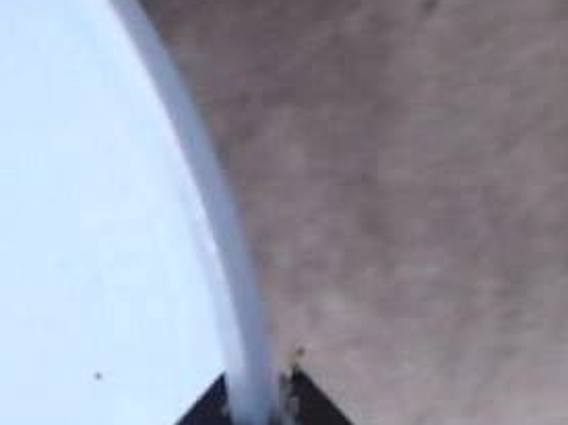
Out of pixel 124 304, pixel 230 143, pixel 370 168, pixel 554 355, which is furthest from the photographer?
pixel 230 143

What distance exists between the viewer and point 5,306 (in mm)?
171

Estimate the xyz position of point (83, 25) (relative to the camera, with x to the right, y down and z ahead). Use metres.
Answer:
(-0.030, -0.028, 0.138)

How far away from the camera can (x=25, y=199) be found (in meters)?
0.16

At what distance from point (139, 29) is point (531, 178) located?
0.16 metres

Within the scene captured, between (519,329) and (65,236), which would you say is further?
(519,329)

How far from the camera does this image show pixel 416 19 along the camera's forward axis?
0.855 feet

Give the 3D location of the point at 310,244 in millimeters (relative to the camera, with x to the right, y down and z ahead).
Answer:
(8, 9, 273)

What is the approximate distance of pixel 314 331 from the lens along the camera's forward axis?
0.890 feet

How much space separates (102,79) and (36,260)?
4.0 centimetres

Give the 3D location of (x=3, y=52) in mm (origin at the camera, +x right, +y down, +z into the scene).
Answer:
(-46, -26, 152)

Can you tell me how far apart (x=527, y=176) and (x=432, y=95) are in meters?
0.04

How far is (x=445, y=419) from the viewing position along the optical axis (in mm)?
250

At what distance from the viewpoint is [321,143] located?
274 mm

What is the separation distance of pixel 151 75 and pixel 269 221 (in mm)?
176

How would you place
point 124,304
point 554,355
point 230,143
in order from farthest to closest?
point 230,143 > point 554,355 > point 124,304

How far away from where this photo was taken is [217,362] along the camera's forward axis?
14.0cm

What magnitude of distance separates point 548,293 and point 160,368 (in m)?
0.12

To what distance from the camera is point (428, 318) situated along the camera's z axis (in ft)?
0.83

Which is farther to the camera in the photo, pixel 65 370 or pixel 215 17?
pixel 215 17

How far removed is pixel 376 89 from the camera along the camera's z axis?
26.5 cm

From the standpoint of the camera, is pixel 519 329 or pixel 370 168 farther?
pixel 370 168

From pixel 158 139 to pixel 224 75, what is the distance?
0.19 metres
